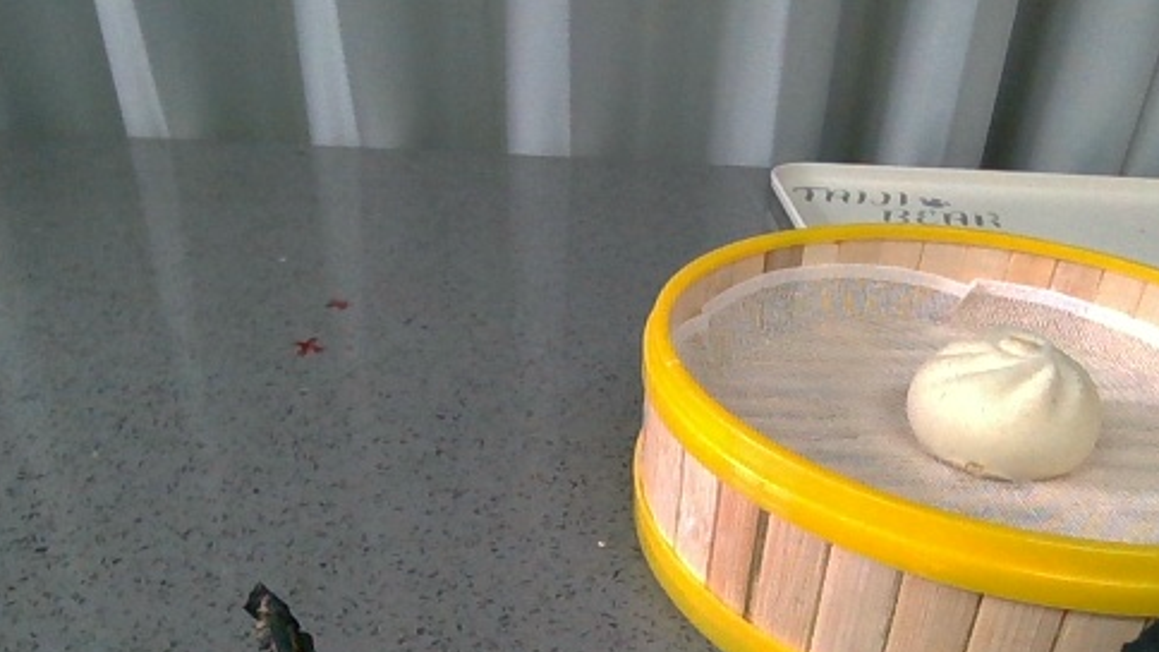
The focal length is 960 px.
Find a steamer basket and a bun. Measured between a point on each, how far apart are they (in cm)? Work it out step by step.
Steamer basket: pixel (896, 598), depth ≈ 22.1 cm
Bun: pixel (1006, 403), depth ≈ 28.5 cm
Gap in the image plane ≈ 7.1 cm
Depth gap = 28.5 − 22.1 = 6.4 cm
Straight-line distance = √(gap in the image plane² + depth gap²) = √(7.1² + 6.4²) = 9.6 cm
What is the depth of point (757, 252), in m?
0.360
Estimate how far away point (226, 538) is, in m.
0.302
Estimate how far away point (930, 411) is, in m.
0.301
